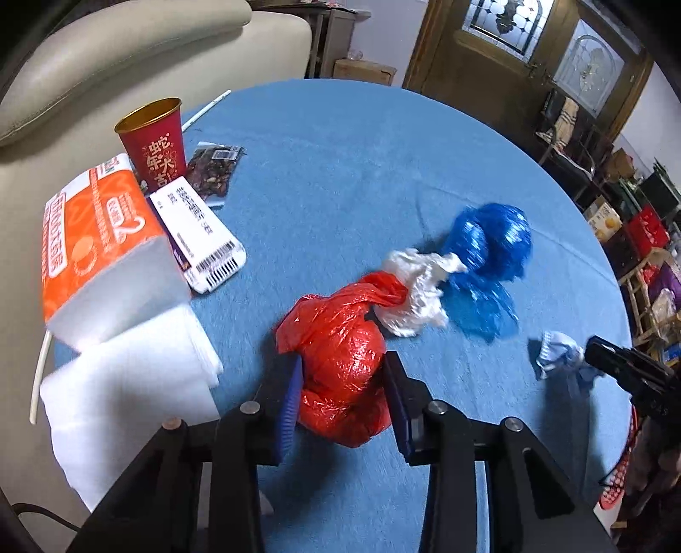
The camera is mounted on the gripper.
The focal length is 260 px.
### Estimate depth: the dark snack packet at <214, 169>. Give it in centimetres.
roughly 21.5 cm

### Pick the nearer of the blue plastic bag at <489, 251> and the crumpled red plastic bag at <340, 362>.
the crumpled red plastic bag

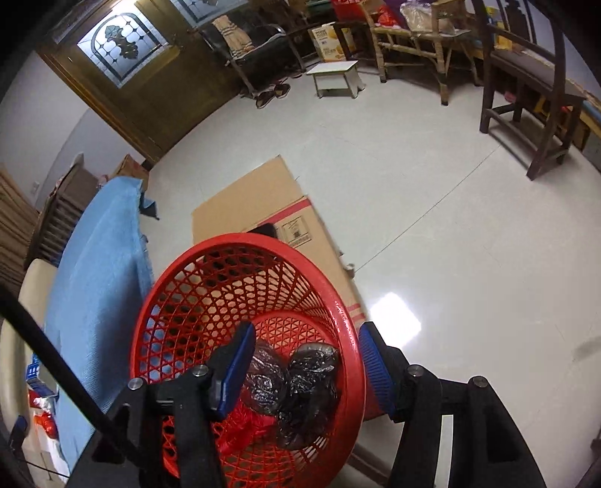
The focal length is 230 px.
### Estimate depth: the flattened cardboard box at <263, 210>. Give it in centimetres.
roughly 38.1 cm

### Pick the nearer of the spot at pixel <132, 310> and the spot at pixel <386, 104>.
the spot at pixel <132, 310>

